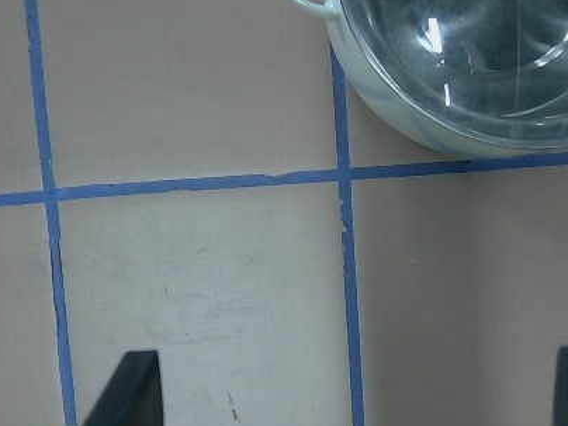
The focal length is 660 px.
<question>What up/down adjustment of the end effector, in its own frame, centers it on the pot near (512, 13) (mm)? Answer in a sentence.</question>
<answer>The gripper should go 108 millimeters up.</answer>
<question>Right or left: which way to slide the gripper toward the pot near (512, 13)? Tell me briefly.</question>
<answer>Right, as far as I can tell.</answer>
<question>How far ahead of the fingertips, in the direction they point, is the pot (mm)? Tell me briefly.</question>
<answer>Approx. 322 millimeters.</answer>
